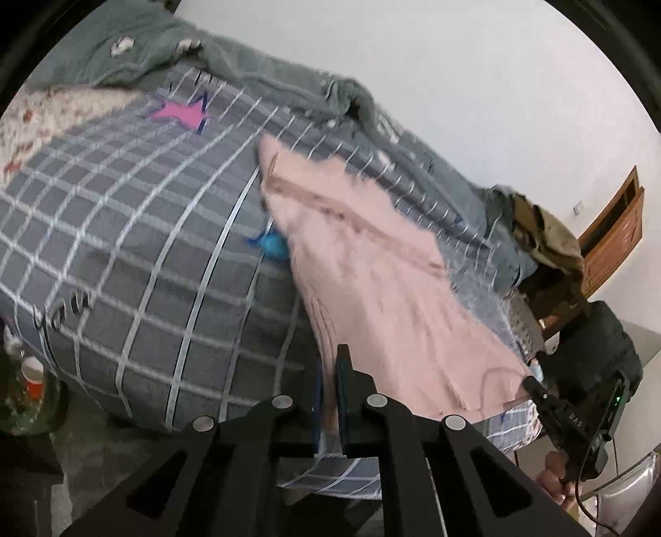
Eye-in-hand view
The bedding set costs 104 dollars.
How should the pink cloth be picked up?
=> Pinch a fold or edge of the fabric gently and lift slowly so it doesn't snag or stretch.
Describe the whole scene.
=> A bed with a grey and white checked cover fills most of the view, with a pink piece of fabric lying across it and a star shape and a small blue item nearby. Dark gripper jaws reach in from the bottom, and a hand holds another dark device at the right. Behind the bed are a rumpled grey-green cloth, a pale wall and a piece of wooden furniture.
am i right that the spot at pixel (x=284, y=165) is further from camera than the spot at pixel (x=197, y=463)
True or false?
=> true
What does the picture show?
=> A gripper reaches toward a pink piece of fabric on a bed with a checked cover.
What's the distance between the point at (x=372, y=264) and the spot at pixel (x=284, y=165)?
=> roughly 0.185 m
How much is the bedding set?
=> 104 dollars
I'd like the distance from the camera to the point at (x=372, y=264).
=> roughly 0.312 m
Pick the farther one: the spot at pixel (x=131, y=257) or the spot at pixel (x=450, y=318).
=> the spot at pixel (x=450, y=318)
